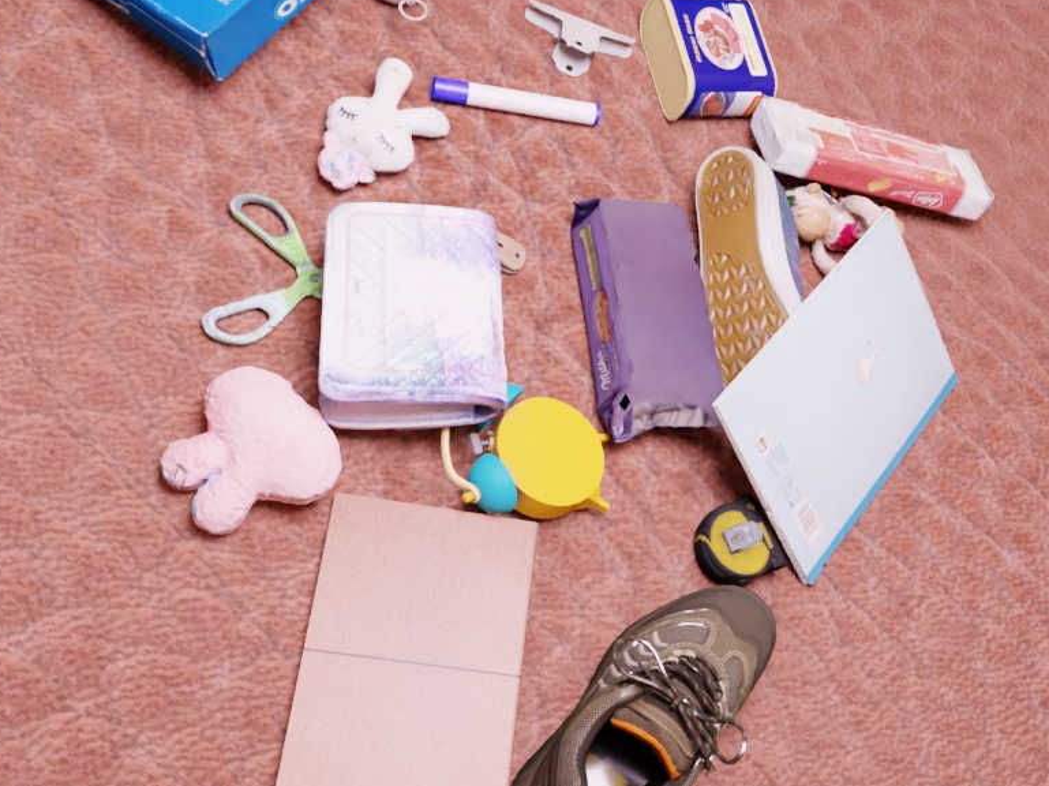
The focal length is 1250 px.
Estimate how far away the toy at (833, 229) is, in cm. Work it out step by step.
Opposite edges: (889, 209), (822, 276)
Real size across the line of sight ≈ 8.1 cm
Apparent size = √((889 − 822)² + (276 − 209)²) = 95 px
Distance from the camera = focal length × real size ÷ apparent size = 1250 × 8.1 ÷ 95 = 106.6 cm
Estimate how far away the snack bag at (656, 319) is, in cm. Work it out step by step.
Opposite edges: (628, 200), (665, 427)
Real size across the line of sight ≈ 17.9 cm
Apparent size = √((665 − 628)² + (427 − 200)²) = 230 px
Distance from the camera = focal length × real size ÷ apparent size = 1250 × 17.9 ÷ 230 = 97.3 cm
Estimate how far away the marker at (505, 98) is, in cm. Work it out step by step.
Opposite edges: (430, 88), (601, 115)
Real size across the line of sight ≈ 14.4 cm
Apparent size = √((601 − 430)² + (115 − 88)²) = 173 px
Distance from the camera = focal length × real size ÷ apparent size = 1250 × 14.4 ÷ 173 = 104.0 cm
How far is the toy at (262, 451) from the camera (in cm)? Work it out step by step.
Opposite edges: (193, 522), (329, 425)
Real size across the line of sight ≈ 11.0 cm
Apparent size = √((329 − 193)² + (522 − 425)²) = 167 px
Distance from the camera = focal length × real size ÷ apparent size = 1250 × 11.0 ÷ 167 = 82.3 cm
